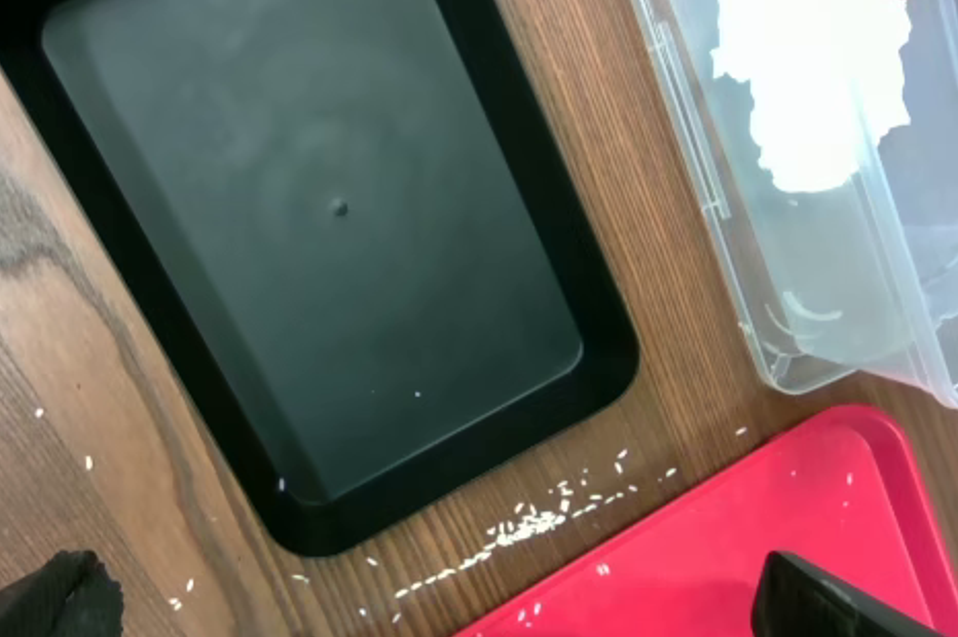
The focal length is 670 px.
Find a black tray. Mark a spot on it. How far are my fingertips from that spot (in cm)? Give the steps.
Where the fingertips would meet: pixel (430, 587), depth: about 9.5 cm
Black tray: pixel (292, 122), depth: about 30.2 cm
Ahead = object depth - fingertip depth = 30.2 - 9.5 = 20.7 cm
Right of the fingertips: about -6.5 cm
Down from the fingertips: about -13.8 cm
Total distance = sqrt(ahead^2 + right^2 + down^2) = sqrt(20.7^2 + (-6.5)^2 + (-13.8)^2) = 25.7 cm
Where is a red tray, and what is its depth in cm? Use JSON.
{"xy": [644, 609], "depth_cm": 37.3}
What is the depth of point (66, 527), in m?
0.30
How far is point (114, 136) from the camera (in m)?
0.29
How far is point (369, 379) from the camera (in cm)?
32.5
